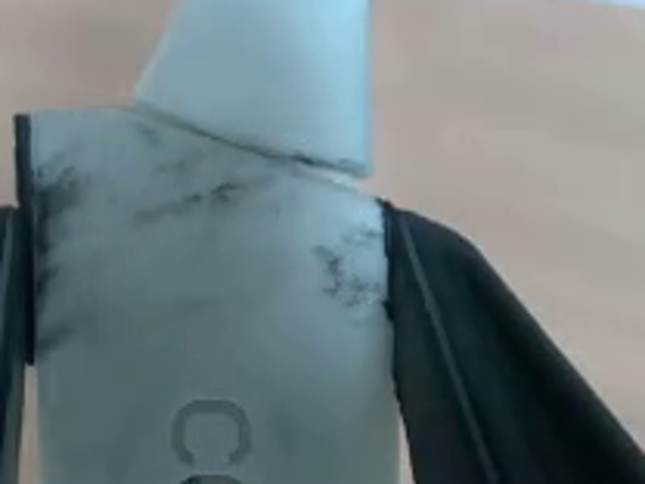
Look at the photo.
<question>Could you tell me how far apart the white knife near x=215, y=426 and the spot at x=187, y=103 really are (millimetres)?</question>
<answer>38 millimetres.</answer>
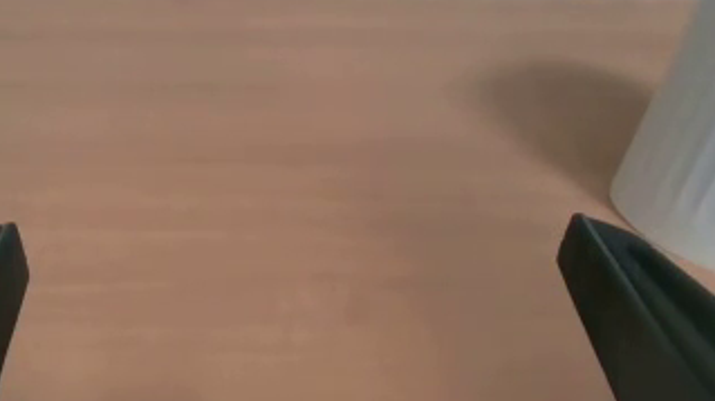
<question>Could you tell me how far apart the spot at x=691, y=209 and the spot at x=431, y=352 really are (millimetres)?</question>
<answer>198 millimetres.</answer>
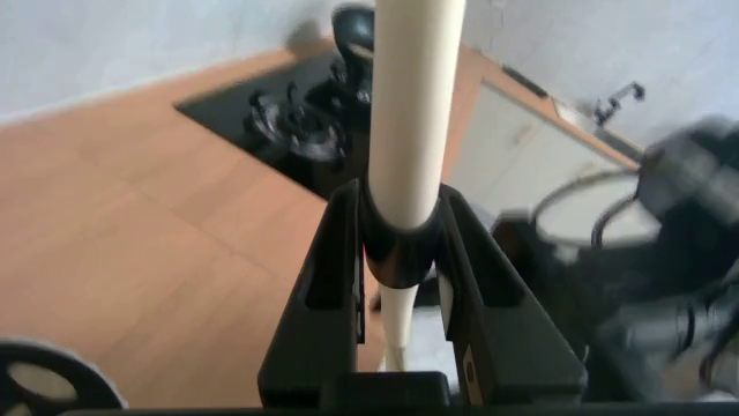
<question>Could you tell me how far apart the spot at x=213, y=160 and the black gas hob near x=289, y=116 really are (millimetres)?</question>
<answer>232 millimetres.</answer>
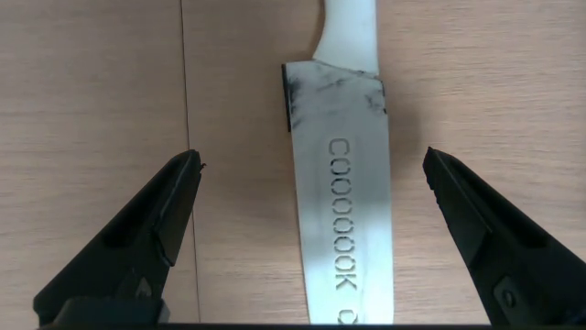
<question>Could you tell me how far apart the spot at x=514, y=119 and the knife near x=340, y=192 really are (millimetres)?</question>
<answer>100 millimetres.</answer>
